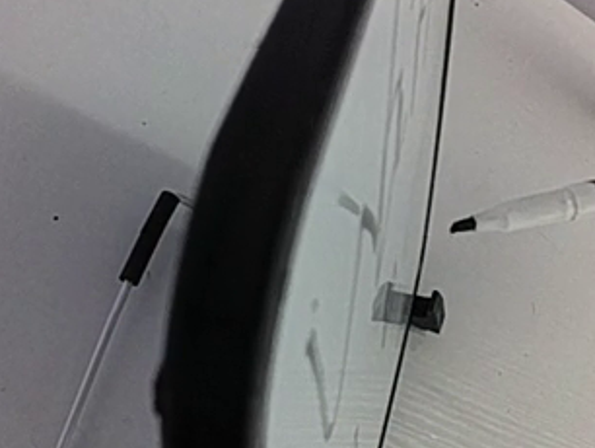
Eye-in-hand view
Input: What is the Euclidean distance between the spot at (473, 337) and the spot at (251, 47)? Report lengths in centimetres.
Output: approximately 23.9 cm
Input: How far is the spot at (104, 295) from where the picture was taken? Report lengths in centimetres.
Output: approximately 32.4 cm
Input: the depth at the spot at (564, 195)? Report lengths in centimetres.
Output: approximately 16.6 cm
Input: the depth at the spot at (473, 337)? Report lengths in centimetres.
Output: approximately 39.0 cm
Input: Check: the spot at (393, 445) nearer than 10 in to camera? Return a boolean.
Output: false
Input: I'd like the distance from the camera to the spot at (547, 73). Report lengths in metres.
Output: approximately 0.550 m
